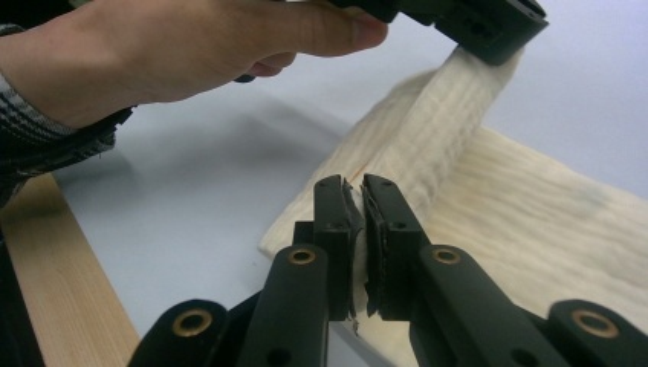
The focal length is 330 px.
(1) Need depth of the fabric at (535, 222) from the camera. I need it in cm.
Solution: 17.3 cm
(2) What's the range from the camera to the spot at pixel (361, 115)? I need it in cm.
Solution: 24.5 cm
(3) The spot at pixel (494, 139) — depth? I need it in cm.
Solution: 20.5 cm
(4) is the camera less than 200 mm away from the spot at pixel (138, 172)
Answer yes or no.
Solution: no
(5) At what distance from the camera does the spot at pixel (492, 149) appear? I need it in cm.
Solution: 20.1 cm
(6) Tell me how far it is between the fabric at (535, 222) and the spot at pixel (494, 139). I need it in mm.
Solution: 58 mm
